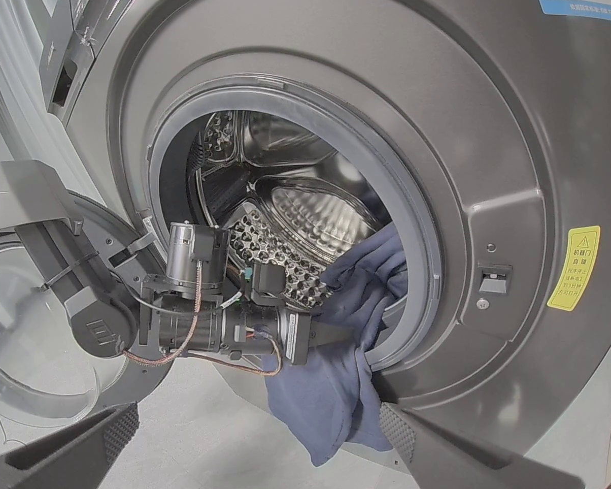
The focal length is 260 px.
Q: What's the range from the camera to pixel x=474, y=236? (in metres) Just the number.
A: 0.148
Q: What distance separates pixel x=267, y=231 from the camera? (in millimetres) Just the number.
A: 591
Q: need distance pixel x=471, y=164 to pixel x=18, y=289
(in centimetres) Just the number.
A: 52.7
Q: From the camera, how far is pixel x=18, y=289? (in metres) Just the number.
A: 0.240
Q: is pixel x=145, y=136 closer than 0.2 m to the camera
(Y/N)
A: N.
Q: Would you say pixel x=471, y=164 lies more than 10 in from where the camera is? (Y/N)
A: N.
